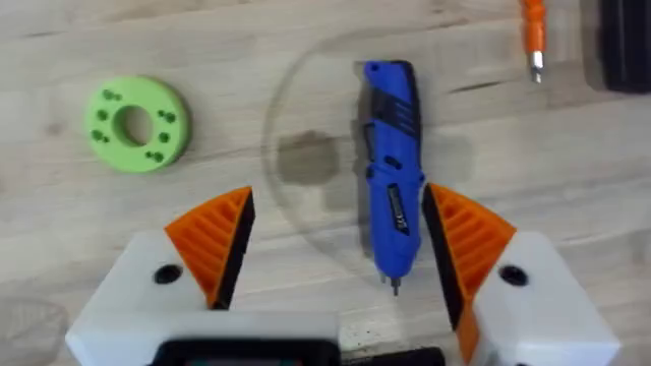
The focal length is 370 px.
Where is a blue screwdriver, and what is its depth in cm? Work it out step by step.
Location: (392, 128)
Edges: (389, 61), (399, 286)
Size in the image = √((399 - 389)² + (286 - 61)²) = 225 px
True size ≈ 21.2 cm
Distance = focal length · true size / size in the image = 370 · 21.2 / 225 = 34.9 cm
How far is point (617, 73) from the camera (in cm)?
33.7
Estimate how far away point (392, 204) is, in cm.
33.5
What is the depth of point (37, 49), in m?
0.343
